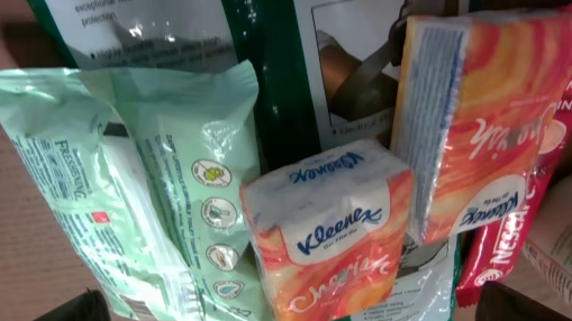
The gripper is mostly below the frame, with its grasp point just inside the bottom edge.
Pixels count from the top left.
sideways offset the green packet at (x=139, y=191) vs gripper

4.6 cm to the left, roughly.

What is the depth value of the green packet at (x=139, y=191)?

Somewhere near 11.5 cm.

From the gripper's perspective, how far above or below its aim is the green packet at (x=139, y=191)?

The green packet at (x=139, y=191) is 2.2 cm up.

